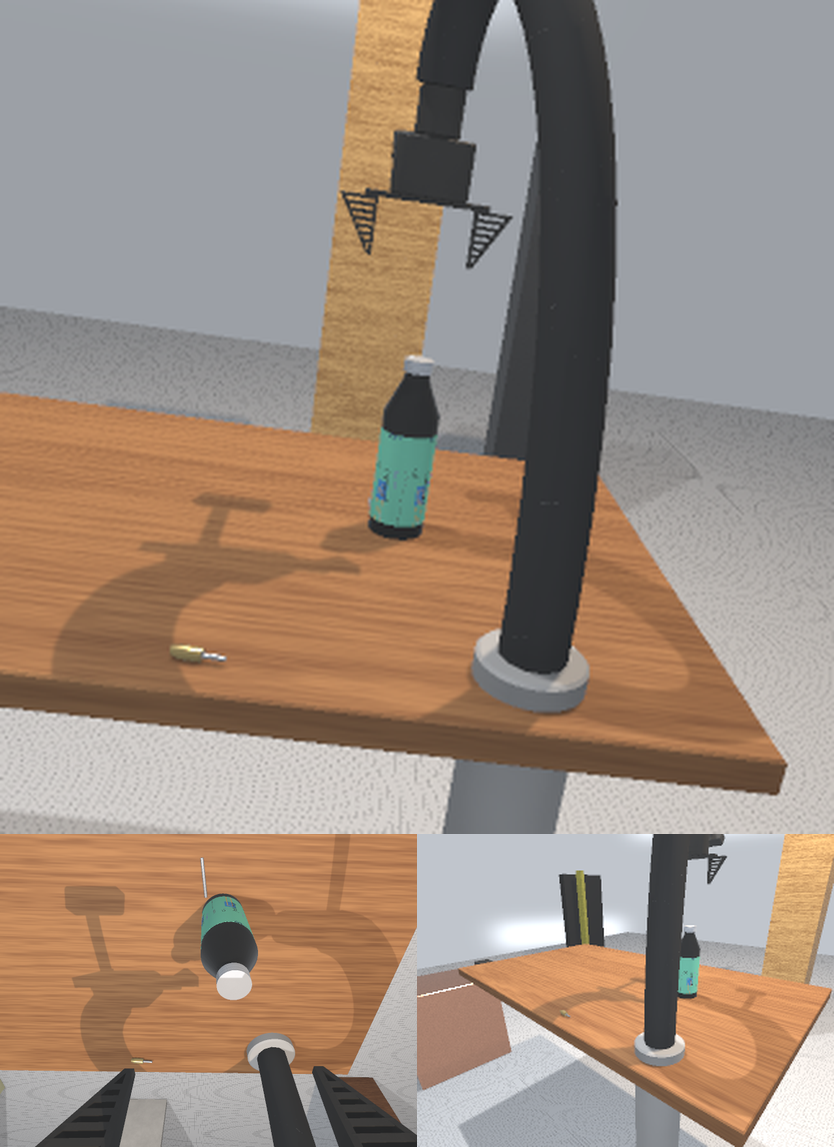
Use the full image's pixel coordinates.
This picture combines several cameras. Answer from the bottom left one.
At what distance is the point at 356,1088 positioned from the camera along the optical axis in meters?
1.644

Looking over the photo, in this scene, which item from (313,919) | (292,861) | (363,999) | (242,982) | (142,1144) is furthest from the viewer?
(142,1144)

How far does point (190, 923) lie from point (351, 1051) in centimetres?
40.5

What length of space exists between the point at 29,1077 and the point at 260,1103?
58.38 inches

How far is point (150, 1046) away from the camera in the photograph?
528mm

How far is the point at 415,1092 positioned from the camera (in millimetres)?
1812

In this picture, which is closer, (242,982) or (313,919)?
(242,982)

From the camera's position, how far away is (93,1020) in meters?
0.490

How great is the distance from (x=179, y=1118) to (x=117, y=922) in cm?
185.7

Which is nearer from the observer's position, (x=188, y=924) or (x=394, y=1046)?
(x=188, y=924)

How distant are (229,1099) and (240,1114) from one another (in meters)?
0.191

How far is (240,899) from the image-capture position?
0.376 m

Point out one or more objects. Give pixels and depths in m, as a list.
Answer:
- plug [139,1061]: 0.537 m
- bottle [227,946]: 0.251 m

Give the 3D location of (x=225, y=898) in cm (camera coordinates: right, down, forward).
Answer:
(2.1, -11.8, 35.1)

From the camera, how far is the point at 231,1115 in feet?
6.357

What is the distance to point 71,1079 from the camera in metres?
1.703

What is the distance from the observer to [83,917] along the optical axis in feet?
1.270

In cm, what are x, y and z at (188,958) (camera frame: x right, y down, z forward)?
(-3.1, -5.0, 42.4)
